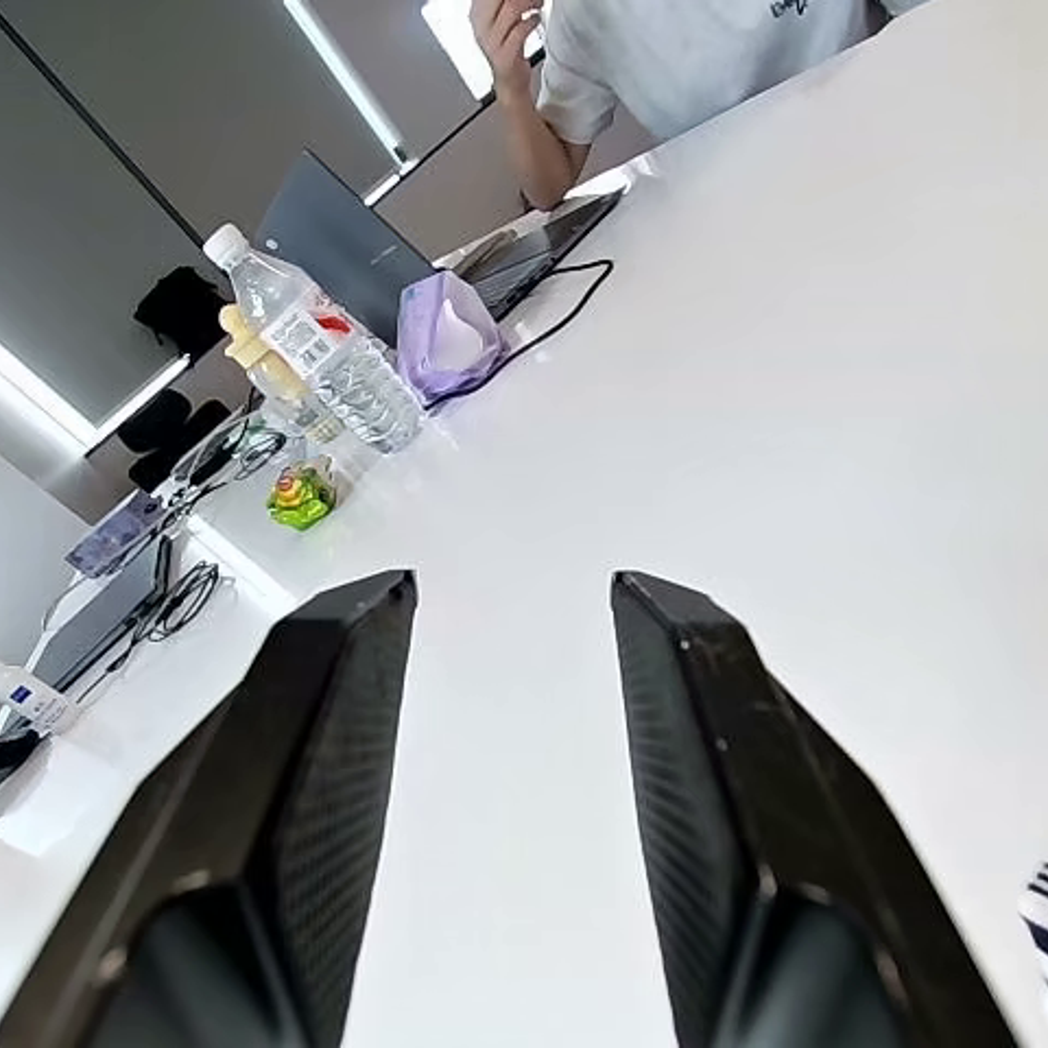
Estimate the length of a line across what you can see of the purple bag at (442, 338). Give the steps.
Actual size ≈ 11.2 cm
Endpoints: (415, 284), (466, 385)
Size in pixels = √((466 - 415)² + (385 - 284)²) = 113 px
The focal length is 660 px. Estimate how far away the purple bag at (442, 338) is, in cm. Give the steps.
Distance = focal length × actual size / size in pixels = 660 × 11.2 / 113 = 65.4 cm
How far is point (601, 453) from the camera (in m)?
0.386
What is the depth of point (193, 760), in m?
0.060
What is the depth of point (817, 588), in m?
0.217
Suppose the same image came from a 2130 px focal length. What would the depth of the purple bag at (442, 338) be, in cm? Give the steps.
Distance = focal length × actual size / size in pixels = 2130 × 11.2 / 113 = 211.1 cm
